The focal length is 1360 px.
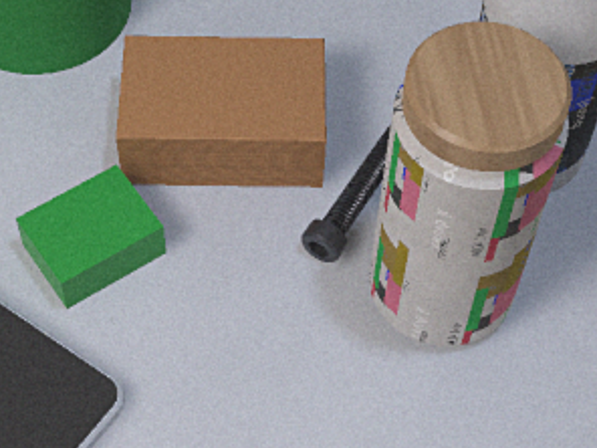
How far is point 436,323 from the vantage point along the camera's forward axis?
21.33 inches

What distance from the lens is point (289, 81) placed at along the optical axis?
589 millimetres

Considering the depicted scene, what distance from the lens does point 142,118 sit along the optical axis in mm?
576

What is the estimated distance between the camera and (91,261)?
1.822ft
